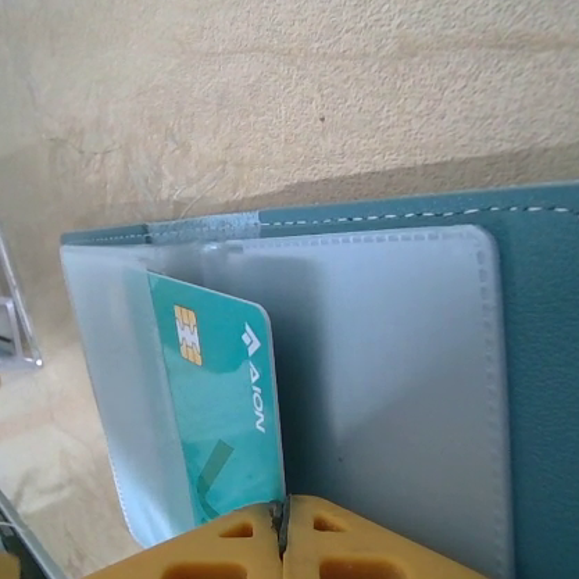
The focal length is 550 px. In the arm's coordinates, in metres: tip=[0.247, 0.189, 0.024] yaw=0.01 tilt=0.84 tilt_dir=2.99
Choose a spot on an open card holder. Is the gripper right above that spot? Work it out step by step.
Open card holder: pixel (564, 388)
Where the gripper would land: (329, 499)
Gap right in the image ≈ 0.035 m
Gap up in the image ≈ 0.036 m
Image right, in the arm's axes = (cos(yaw), sin(yaw)) = (cos(0.01), sin(0.01)) = (1.000, 0.010)
Image up, in the arm's axes = (-sin(yaw), cos(yaw)) = (-0.010, 1.000)
Move = gap right · image right + gap up · image up = 0.035 · (1.000, 0.010) + 0.036 · (-0.010, 1.000) = (0.035, 0.036) m
Target = tip + move = (0.247, 0.189) + (0.035, 0.036) = (0.282, 0.225) m
Distance to move = √(0.035² + 0.036²) = 0.050 m
Lined up (within 0.02 m)? 0.050 ≥ 0.02, so no
